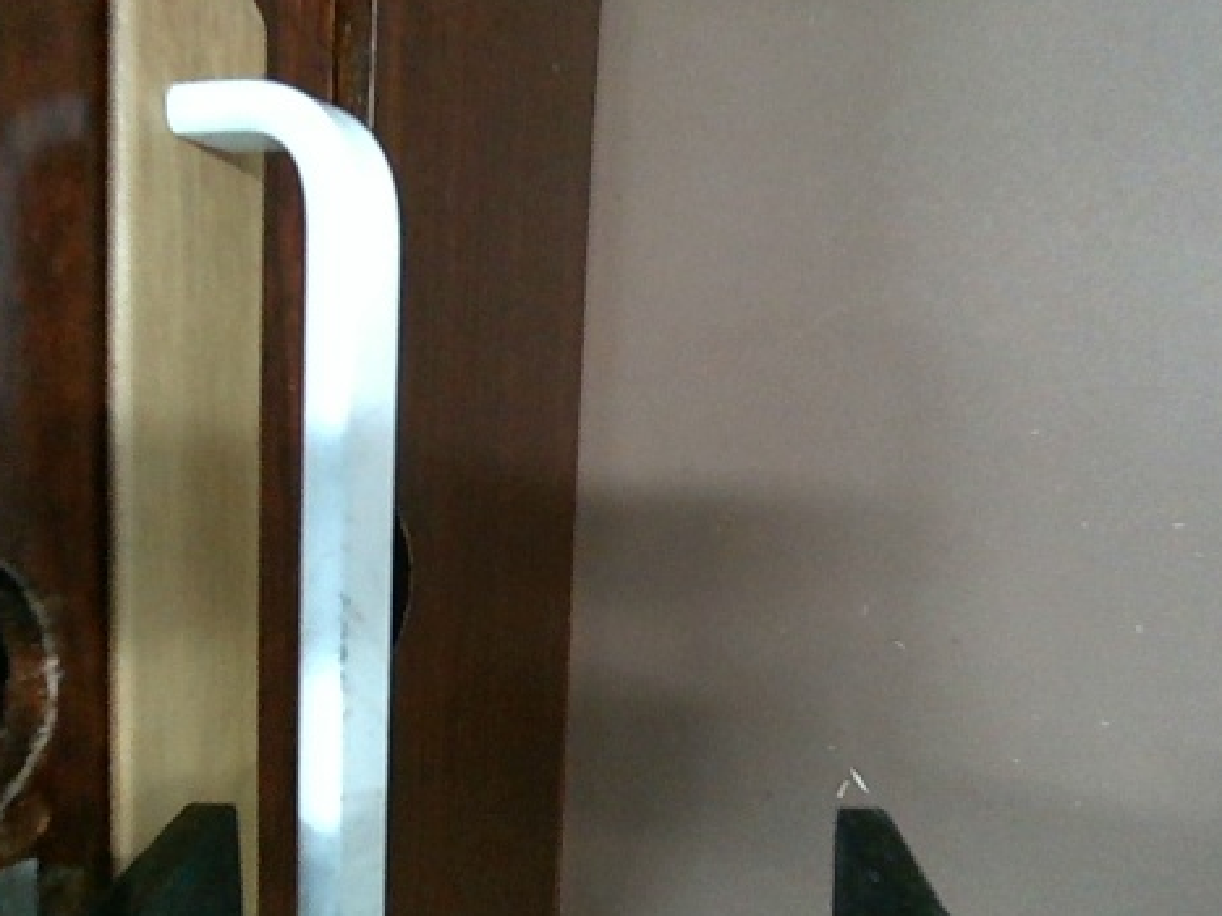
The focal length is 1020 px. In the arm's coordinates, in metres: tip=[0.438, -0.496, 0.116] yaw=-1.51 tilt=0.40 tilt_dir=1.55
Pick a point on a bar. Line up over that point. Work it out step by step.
Bar: at (346, 600)
Spot straight below the gripper: (738, 676)
Error right in the picture ≈ -0.014 m
Error up in the picture ≈ 0.047 m
Picture right, in the arm's axes = (cos(yaw), sin(yaw)) = (cos(-1.51), sin(-1.51)) = (0.061, -0.998)
Picture up, in the arm's axes = (-sin(yaw), cos(yaw)) = (0.998, 0.061)
Move = error right · picture right + error up · picture up = -0.014 · (0.061, -0.998) + 0.047 · (0.998, 0.061) = (0.046, 0.017) m
Target = tip + move = (0.438, -0.496) + (0.046, 0.017) = (0.484, -0.479) m
Length of the move = √(0.046² + 0.017²) = 0.049 m
Lined up to begin with (within 0.02 m)? 0.049 ≥ 0.02, so no
